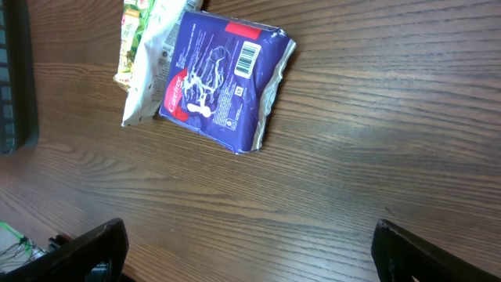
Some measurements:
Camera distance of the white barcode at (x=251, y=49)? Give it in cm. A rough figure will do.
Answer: 24
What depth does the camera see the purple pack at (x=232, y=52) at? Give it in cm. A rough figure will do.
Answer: 25
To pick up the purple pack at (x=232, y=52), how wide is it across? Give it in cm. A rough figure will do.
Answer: 12
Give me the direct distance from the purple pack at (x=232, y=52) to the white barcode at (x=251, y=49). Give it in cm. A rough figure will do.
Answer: 2
